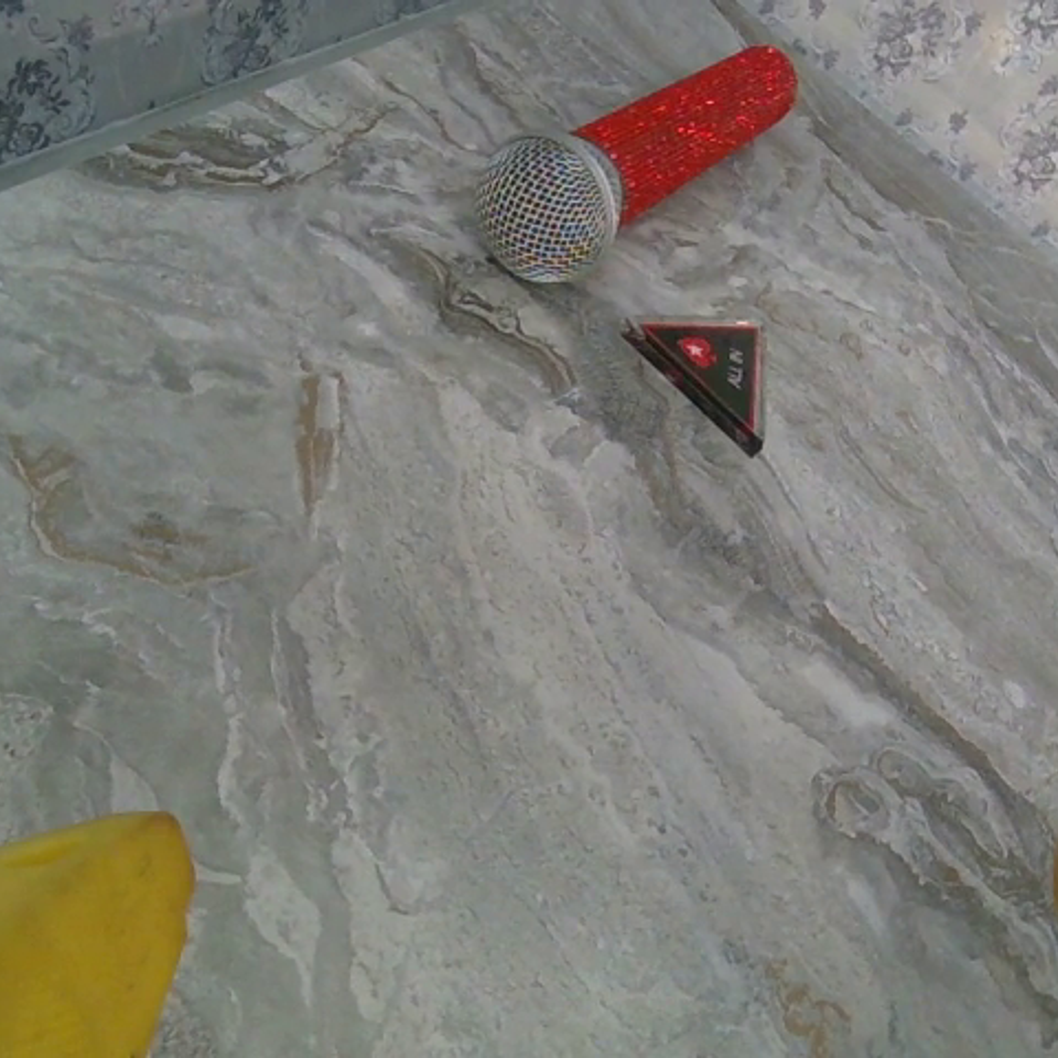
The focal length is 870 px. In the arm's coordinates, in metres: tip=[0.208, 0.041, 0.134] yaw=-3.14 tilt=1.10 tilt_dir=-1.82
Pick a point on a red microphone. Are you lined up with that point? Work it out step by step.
Red microphone: pixel (651, 144)
Spot straight below the gripper: (370, 981)
Gap right in the picture ~ 0.054 m
Gap up in the picture ~ 0.288 m
Picture right, in the arm's axes = (cos(yaw), sin(yaw)) = (cos(-3.14), sin(-3.14)) = (-1.000, -0.002)
Picture up, in the arm's axes = (-sin(yaw), cos(yaw)) = (0.002, -1.000)
Move = gap right * picture right + gap up * picture up = 0.054 * (-1.000, -0.002) + 0.288 * (0.002, -1.000) = (-0.053, -0.288) m
New position = tip + move = (0.208, 0.041) + (-0.053, -0.288) = (0.155, -0.247) m
Length of the move = sqrt((-0.053)**2 + (-0.288)**2) = 0.293 m
Lined up (within 0.02 m)? 0.293 >= 0.02, so no
